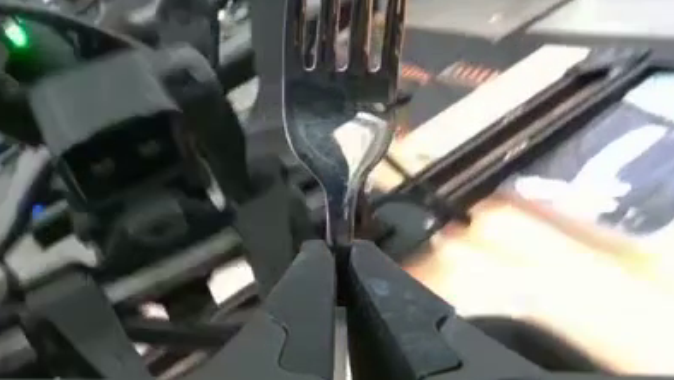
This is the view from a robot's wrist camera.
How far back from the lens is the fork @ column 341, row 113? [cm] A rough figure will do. 10 cm
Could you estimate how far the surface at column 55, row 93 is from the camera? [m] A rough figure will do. 0.19 m
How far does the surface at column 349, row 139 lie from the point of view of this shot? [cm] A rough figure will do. 10 cm
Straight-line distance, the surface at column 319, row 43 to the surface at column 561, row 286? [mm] 364 mm
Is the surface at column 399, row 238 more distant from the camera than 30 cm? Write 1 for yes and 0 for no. 1
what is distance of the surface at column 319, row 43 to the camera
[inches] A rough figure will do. 4 in
